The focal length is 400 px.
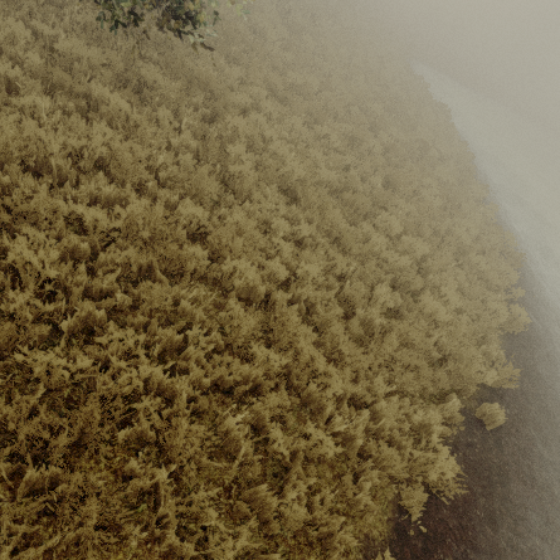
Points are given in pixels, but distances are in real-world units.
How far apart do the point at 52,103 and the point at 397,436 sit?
767 cm

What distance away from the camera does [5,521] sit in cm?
301

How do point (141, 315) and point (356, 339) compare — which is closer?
point (141, 315)

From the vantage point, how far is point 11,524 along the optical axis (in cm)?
300

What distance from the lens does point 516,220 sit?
59.9 ft

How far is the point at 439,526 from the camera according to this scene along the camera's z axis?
5146 millimetres

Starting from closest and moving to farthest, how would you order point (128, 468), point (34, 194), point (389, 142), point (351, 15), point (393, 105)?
point (128, 468) → point (34, 194) → point (389, 142) → point (393, 105) → point (351, 15)

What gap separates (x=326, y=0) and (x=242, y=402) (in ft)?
92.2

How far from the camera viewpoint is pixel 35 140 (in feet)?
18.7

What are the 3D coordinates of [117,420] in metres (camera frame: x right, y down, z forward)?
(-1.61, 1.41, 3.93)

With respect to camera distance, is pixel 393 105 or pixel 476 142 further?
pixel 476 142

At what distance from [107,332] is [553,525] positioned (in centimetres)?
762

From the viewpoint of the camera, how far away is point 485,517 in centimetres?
565

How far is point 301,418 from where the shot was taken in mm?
5243

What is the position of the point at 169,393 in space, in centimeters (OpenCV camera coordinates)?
(-125, 130, 448)

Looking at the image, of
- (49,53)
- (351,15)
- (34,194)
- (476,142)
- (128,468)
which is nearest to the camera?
(128,468)

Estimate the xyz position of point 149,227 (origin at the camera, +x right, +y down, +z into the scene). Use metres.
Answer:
(-1.74, -0.68, 5.55)

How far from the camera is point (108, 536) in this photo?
11.2 ft

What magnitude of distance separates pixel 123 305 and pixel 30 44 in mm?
5520

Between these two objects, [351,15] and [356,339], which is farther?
[351,15]

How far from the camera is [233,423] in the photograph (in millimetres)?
4386

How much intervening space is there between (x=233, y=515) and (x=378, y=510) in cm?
200
